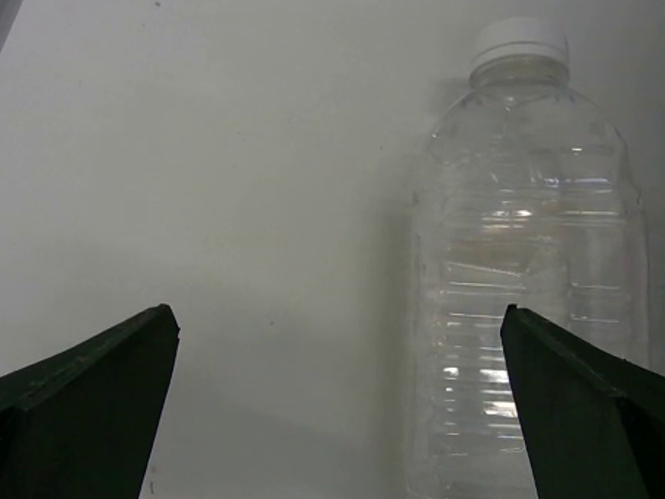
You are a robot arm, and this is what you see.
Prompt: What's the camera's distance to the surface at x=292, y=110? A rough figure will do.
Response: 0.29 m

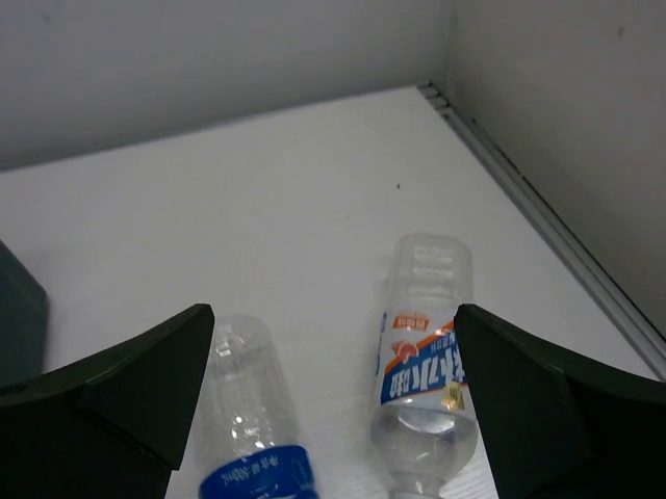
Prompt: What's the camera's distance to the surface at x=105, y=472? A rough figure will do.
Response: 0.08 m

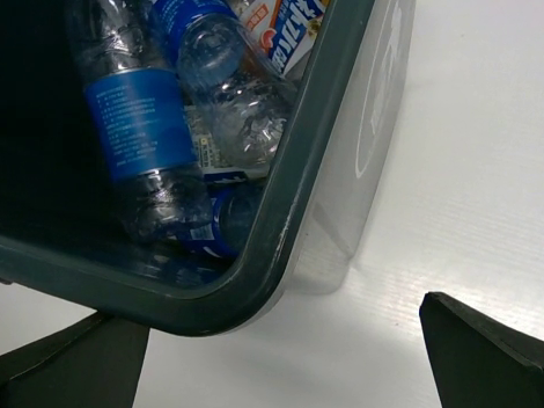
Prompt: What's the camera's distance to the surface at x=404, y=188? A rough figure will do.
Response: 0.44 m

